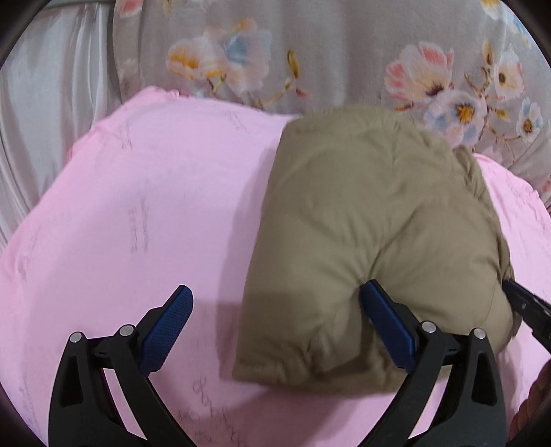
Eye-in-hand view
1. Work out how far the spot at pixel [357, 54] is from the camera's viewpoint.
318 millimetres
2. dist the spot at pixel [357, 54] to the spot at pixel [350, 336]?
497 millimetres
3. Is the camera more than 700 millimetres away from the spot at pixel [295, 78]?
Nope
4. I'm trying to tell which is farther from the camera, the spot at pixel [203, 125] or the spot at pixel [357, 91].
The spot at pixel [357, 91]
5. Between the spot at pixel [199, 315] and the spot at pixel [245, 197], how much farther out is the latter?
105 millimetres
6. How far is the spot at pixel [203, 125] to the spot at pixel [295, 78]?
242 millimetres
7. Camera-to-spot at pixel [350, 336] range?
95 millimetres
